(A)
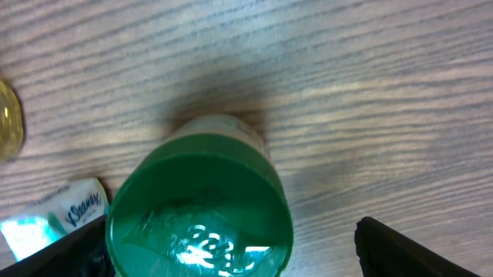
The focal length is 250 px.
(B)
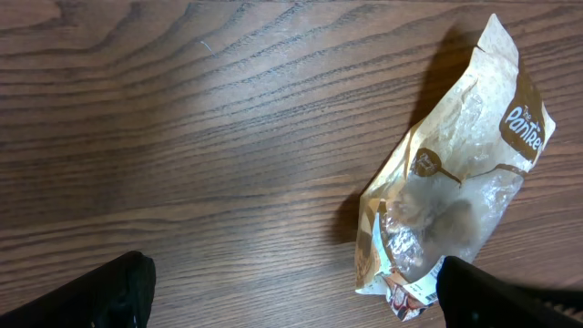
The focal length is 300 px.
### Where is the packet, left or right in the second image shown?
right

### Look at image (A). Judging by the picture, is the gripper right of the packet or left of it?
right

